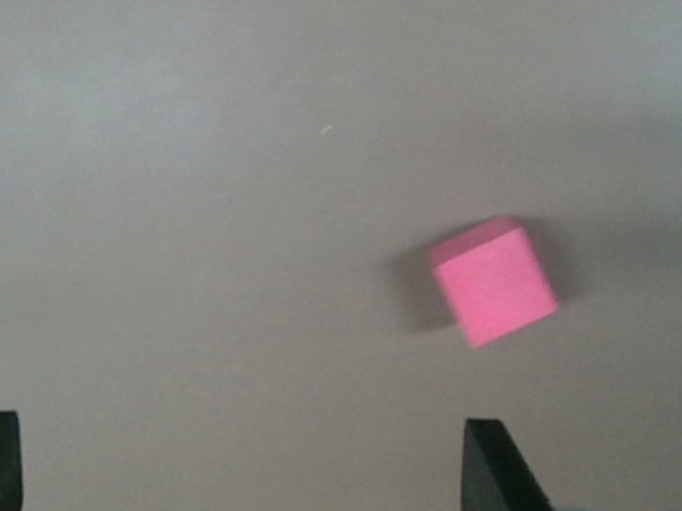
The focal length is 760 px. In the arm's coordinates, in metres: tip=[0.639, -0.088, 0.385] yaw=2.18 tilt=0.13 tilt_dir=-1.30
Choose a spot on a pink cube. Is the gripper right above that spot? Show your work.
Pink cube: at (492, 282)
Going straight down, the gripper lands at: (340, 235)
Offset right in the image ≈ 0.100 m
Offset up in the image ≈ -0.024 m
Image right, in the arm's axes = (cos(yaw), sin(yaw)) = (cos(2.18), sin(2.18)) = (-0.572, 0.820)
Image up, in the arm's axes = (-sin(yaw), cos(yaw)) = (-0.820, -0.572)
Move = offset right · image right + offset up · image up = 0.100 · (-0.572, 0.820) + (-0.024) · (-0.820, -0.572) = (-0.038, 0.096) m
Target = tip + move = (0.639, -0.088) + (-0.038, 0.096) = (0.601, 0.008) m
Distance to move = √((-0.038)² + 0.096²) = 0.103 m
Lined up (within 0.02 m)? 0.103 ≥ 0.02, so no
